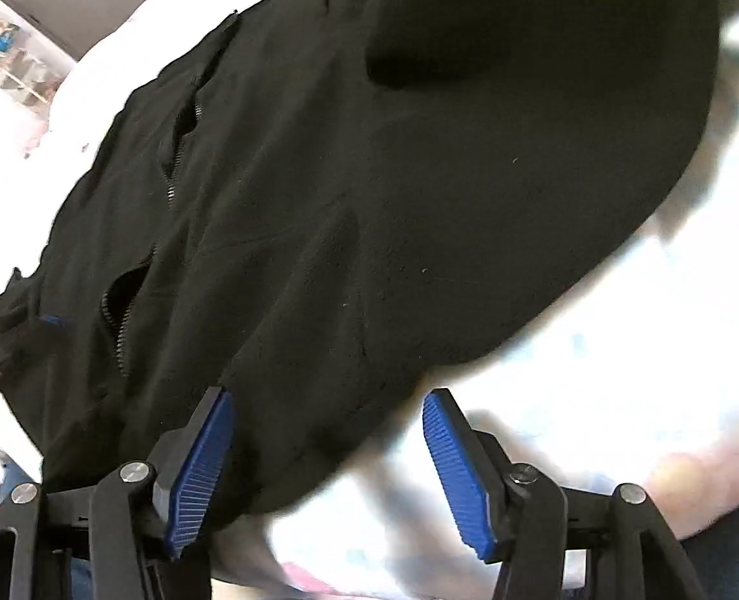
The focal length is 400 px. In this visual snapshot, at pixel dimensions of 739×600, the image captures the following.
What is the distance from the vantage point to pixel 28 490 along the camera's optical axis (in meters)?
0.056

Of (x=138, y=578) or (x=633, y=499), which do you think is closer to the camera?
(x=138, y=578)

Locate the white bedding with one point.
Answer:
[616, 376]

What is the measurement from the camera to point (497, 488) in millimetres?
74

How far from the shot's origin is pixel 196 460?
8.2 centimetres

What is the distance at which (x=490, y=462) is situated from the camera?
8.2cm

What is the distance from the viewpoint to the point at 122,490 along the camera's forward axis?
0.207ft

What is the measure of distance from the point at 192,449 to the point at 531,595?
0.078 metres

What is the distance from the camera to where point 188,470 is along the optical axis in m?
0.076

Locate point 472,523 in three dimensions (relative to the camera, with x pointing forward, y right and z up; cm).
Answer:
(7.3, 2.3, -4.7)

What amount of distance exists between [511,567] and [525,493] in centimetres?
2.1

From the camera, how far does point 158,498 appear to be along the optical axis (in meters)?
0.065

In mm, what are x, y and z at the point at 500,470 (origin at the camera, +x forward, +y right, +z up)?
(80, 30, -37)

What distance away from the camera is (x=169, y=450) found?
8.1cm

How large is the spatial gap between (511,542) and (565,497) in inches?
0.66

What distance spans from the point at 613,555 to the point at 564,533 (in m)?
0.014
